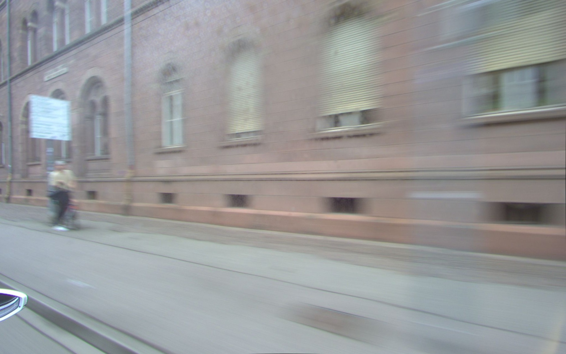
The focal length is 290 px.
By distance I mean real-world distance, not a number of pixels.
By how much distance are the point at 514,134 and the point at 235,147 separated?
628cm

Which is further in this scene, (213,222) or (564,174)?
(213,222)

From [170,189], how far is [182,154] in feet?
4.00

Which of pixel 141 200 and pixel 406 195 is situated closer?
pixel 406 195

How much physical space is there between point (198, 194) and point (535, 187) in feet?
26.2

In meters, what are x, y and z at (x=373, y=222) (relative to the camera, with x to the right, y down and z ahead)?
(1.89, 0.80, 6.03)

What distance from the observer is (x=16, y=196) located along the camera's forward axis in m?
17.2

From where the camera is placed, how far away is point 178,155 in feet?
31.6

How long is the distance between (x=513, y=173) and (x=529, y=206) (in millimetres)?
695

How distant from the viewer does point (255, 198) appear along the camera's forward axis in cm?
778

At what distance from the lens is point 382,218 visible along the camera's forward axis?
6035 millimetres

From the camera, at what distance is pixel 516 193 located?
4.87m

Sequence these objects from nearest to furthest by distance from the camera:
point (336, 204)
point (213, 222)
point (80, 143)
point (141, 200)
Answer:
point (336, 204) < point (213, 222) < point (141, 200) < point (80, 143)

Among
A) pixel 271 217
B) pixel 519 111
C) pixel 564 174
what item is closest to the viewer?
pixel 564 174

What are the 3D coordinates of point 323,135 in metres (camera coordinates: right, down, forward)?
(0.94, -1.06, 6.78)

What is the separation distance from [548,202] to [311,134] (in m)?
4.52

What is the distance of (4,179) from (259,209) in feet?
66.7

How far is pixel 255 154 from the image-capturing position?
792 cm

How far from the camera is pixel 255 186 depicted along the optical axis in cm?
777

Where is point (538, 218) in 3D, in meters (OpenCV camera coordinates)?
(4.42, 0.60, 5.01)

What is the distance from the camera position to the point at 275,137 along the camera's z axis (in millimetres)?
7593

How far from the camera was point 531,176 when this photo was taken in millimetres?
4758

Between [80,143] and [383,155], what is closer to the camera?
[383,155]
